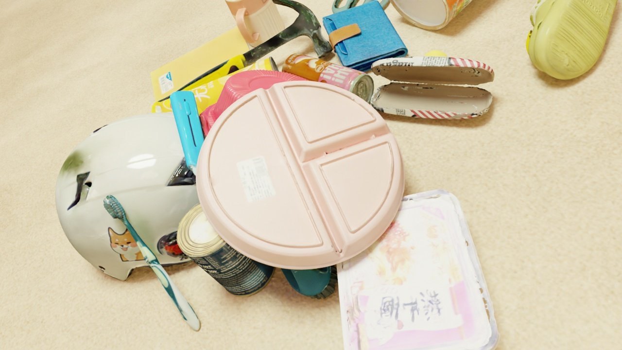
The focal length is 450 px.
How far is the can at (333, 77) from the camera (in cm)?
68.1
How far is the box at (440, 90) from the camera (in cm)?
59.2
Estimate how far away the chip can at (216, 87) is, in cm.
73.1
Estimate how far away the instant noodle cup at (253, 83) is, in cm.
60.4
